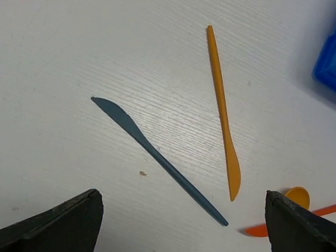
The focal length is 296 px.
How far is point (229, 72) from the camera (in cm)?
32.2
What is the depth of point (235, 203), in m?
0.320
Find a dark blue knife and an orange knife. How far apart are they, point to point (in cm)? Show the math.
Dark blue knife: pixel (157, 160), depth ≈ 30.0 cm
Orange knife: pixel (222, 112), depth ≈ 31.6 cm
Difference in the image plane ≈ 8.5 cm
Depth difference = 31.6 - 30.0 = 1.6 cm
Straight-line distance = sqrt(difference in the image plane^2 + depth difference^2) = sqrt(8.5^2 + 1.6^2) = 8.6 cm
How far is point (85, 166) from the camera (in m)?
0.284
